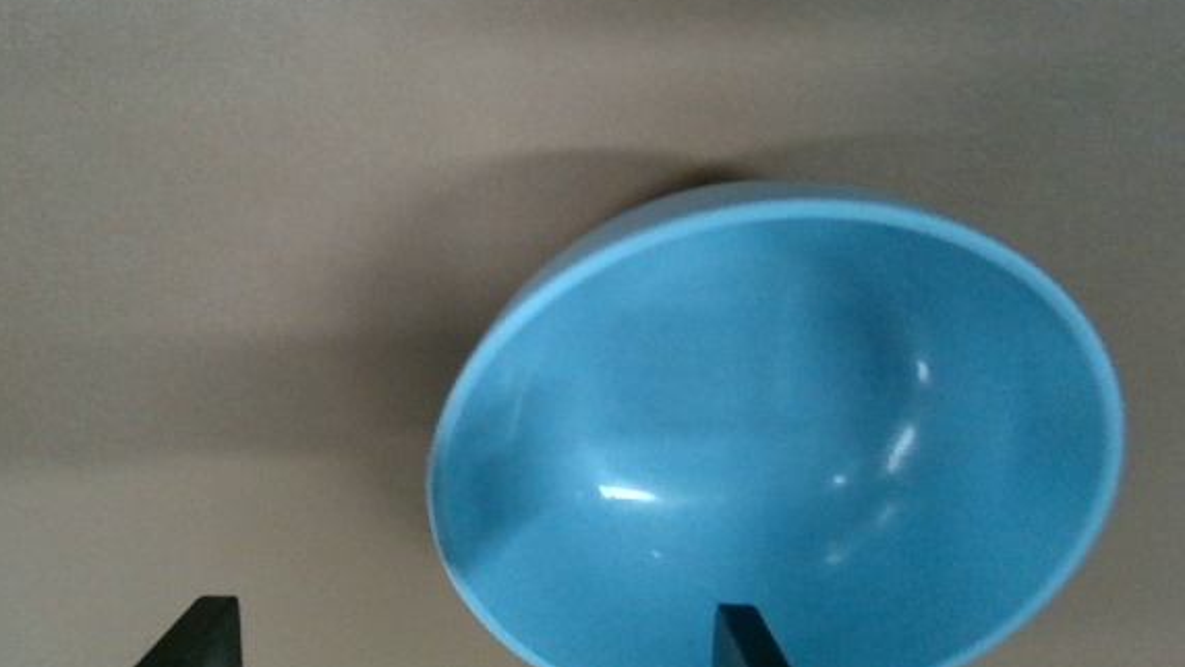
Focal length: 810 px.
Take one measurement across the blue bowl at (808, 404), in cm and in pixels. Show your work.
True size ≈ 13.1 cm
Opposite edges: (429, 480), (1121, 409)
Size in pixels = √((1121 − 429)² + (480 − 409)²) = 696 px
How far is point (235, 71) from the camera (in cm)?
17.3
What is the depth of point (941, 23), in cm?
16.5
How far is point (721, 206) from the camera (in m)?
0.13
